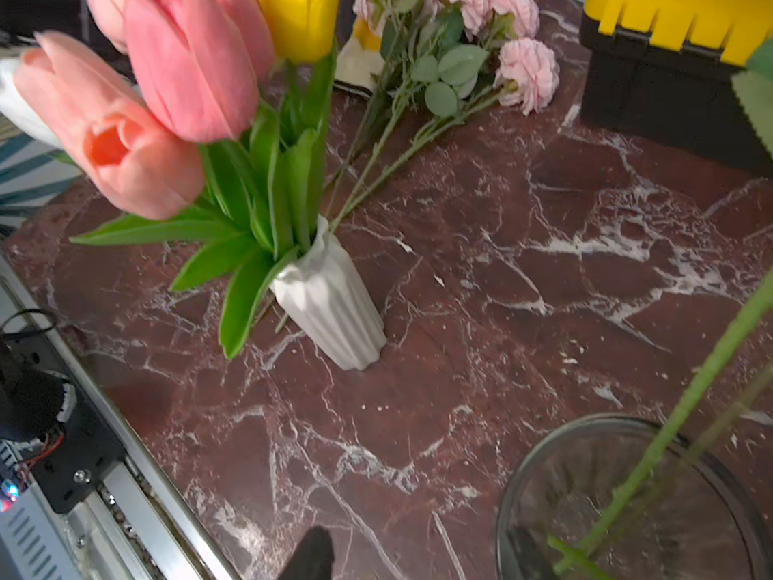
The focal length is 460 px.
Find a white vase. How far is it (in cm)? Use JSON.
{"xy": [321, 292], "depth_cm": 30.9}
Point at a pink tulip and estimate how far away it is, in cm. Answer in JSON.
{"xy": [143, 167], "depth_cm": 14.7}
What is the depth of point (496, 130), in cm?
53.6
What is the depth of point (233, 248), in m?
0.224
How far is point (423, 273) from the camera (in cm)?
47.3
